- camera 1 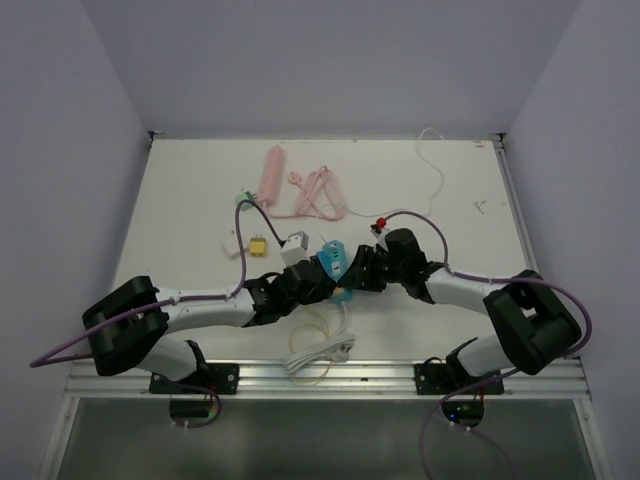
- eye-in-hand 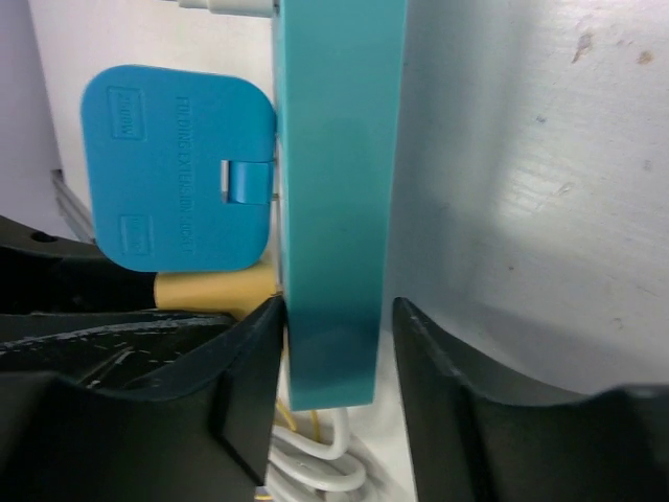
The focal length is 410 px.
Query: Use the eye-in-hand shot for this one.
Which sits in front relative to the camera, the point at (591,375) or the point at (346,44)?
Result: Going with the point at (346,44).
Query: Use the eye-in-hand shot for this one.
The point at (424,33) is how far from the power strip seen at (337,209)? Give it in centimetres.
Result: My estimate is 7.3 cm.
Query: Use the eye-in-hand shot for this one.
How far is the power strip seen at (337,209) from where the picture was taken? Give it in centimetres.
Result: That's 11.6 cm.
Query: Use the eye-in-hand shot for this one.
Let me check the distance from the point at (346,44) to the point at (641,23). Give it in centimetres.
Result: Close to 7.2 cm.
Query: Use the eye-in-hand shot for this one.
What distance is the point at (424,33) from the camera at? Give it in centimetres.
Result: It's roughly 13.9 cm from the lens.
